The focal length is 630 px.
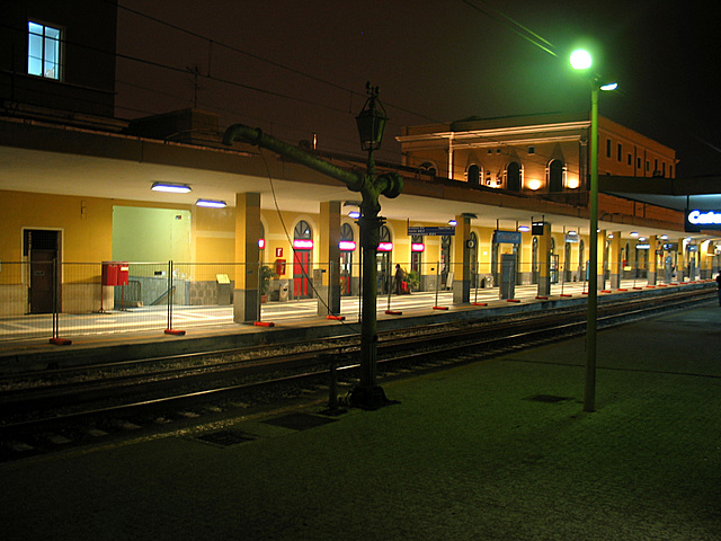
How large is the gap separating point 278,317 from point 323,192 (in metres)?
4.31

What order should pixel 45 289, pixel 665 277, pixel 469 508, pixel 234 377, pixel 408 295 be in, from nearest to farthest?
pixel 469 508 < pixel 234 377 < pixel 45 289 < pixel 408 295 < pixel 665 277

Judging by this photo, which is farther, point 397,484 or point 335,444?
point 335,444

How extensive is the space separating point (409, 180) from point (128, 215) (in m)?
11.9

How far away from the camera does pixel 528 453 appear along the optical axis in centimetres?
662

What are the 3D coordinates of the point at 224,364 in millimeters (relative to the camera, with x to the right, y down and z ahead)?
(-2766, 1917, 12883)

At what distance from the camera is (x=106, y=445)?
23.3ft

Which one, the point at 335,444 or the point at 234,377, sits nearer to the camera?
the point at 335,444

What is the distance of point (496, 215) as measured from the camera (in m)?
28.9

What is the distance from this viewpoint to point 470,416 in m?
8.26

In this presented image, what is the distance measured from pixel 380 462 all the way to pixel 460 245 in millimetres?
21367

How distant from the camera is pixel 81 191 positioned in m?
18.7

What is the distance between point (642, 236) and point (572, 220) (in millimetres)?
16732

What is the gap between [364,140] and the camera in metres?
8.84

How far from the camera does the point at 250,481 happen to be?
573 cm

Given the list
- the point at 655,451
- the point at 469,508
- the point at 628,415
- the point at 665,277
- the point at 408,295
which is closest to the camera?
the point at 469,508

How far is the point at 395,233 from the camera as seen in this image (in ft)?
105

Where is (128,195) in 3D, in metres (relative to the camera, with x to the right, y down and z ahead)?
(-7.37, -2.38, 20.12)

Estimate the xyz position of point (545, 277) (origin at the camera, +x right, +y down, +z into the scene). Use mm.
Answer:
(9296, 367, 31719)

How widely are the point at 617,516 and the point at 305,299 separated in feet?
74.9

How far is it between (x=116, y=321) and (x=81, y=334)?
2680mm

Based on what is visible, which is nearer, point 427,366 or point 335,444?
point 335,444

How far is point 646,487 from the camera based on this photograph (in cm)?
562
